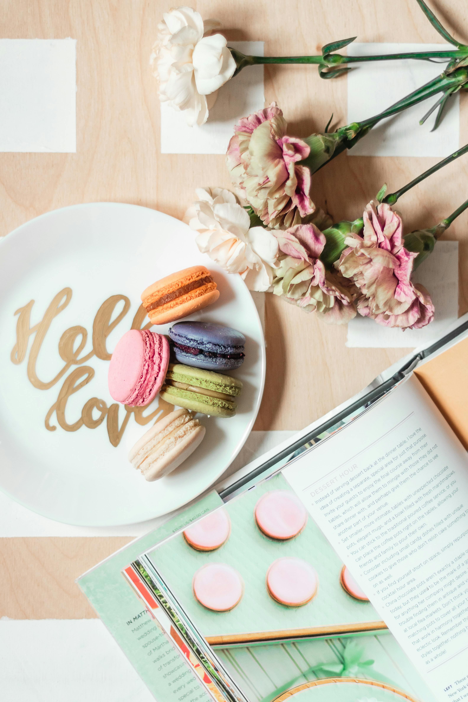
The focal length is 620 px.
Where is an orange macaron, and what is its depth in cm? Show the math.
Position in the image: (179, 295)
Edge pixels: (145, 309), (213, 280)
Size in pixels = √((213 − 145)² + (309 − 280)²) = 74 px
Physical size ≈ 4.4 cm
Distance from the camera = focal length × physical size ÷ size in pixels = 620 × 4.4 ÷ 74 = 36.9 cm
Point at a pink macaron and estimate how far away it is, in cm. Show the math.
Position in the image: (138, 367)
Edge pixels: (125, 403), (151, 331)
Size in pixels = √((151 − 125)² + (403 − 331)²) = 77 px
Physical size ≈ 4.6 cm
Distance from the camera = focal length × physical size ÷ size in pixels = 620 × 4.6 ÷ 77 = 37.0 cm
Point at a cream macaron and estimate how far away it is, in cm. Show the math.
Position in the image: (167, 444)
Edge pixels: (137, 468), (197, 419)
Size in pixels = √((197 − 137)² + (468 − 419)²) = 77 px
Physical size ≈ 4.7 cm
Distance from the camera = focal length × physical size ÷ size in pixels = 620 × 4.7 ÷ 77 = 37.8 cm
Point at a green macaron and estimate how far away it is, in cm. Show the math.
Position in the image: (201, 390)
Edge pixels: (164, 380), (236, 397)
Size in pixels = √((236 − 164)² + (397 − 380)²) = 74 px
Physical size ≈ 4.4 cm
Distance from the camera = focal length × physical size ÷ size in pixels = 620 × 4.4 ÷ 74 = 36.9 cm
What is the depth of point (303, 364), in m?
0.401
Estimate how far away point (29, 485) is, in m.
0.385
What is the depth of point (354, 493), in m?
0.358
